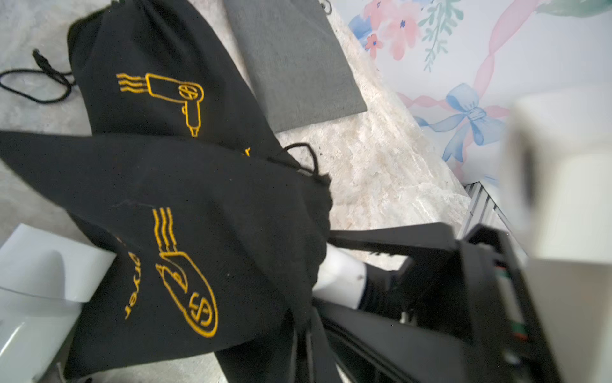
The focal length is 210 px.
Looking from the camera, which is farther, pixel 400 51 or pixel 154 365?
pixel 400 51

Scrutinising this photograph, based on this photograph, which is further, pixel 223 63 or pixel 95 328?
pixel 223 63

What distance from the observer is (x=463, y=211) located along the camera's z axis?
0.486 metres

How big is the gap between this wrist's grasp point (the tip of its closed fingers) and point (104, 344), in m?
0.182

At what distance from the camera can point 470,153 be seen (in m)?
0.514

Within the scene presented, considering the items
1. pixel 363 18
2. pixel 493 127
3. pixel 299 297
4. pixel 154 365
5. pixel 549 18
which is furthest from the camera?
pixel 363 18

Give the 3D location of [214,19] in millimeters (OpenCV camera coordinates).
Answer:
(-133, -251, 328)

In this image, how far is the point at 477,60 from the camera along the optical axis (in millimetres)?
411

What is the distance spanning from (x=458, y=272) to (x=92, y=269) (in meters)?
0.264

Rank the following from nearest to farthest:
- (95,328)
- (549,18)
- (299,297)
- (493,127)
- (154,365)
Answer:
(299,297) < (95,328) < (154,365) < (549,18) < (493,127)

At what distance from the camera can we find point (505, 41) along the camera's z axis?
372 millimetres

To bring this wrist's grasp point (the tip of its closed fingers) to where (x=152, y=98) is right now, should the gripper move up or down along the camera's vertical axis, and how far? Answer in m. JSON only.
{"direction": "up", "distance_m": 0.131}

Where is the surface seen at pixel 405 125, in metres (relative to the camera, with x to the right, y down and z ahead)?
(0.228, -0.142, 0.470)

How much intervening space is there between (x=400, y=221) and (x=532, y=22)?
360mm

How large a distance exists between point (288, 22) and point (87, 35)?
271mm

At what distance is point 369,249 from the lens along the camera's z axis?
100mm

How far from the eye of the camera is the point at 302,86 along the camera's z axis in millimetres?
347

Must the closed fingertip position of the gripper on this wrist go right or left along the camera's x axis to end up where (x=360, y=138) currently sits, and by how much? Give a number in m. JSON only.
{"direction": "right", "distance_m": 0.111}

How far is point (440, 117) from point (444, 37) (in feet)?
0.512

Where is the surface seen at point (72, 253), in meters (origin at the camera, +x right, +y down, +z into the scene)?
(-0.195, 0.046, 0.182)

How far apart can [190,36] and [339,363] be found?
27.9 centimetres

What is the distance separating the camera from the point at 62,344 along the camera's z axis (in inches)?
7.18

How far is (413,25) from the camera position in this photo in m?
0.445

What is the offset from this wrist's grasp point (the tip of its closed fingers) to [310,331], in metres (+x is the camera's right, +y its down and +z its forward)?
(0.003, -0.004, -0.017)

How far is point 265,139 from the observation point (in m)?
0.246

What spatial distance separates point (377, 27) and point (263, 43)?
0.318 m

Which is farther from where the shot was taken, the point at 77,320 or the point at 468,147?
the point at 468,147
